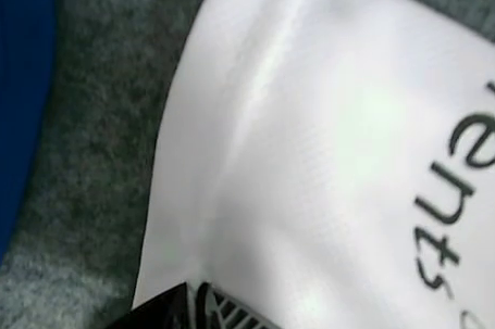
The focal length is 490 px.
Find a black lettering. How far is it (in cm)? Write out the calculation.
Pixel: (494, 128)
Endpoints: (466, 163), (493, 116)
Size in the image = √((493 - 466)² + (163 - 116)²) = 54 px
Actual size ≈ 1.2 cm
Distance from the camera = focal length · actual size / size in the image = 490 · 1.2 / 54 = 10.9 cm
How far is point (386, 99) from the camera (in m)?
0.117
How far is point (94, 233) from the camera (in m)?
0.124
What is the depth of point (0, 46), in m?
0.109
